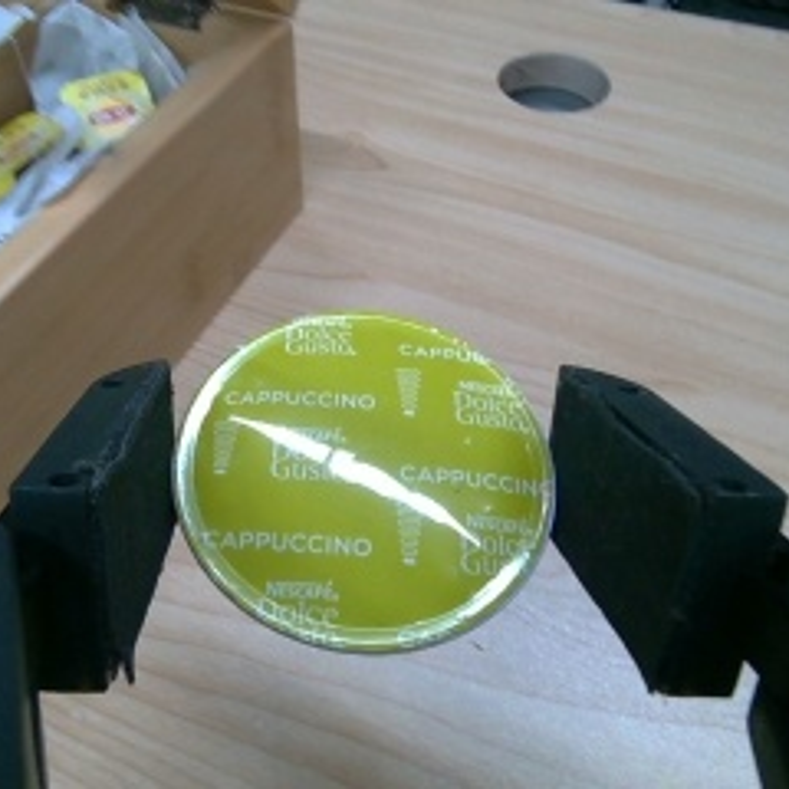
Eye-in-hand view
**Question:** If the box at column 90, row 300 were shoved to the left across the picture, would it head toward the middle or the edge?
A: the edge
B: the middle
**Answer:** A

**Question:** To move the box at column 90, row 300 off the picture by the shortest route, should it be slid right or left?
A: left
B: right
**Answer:** A

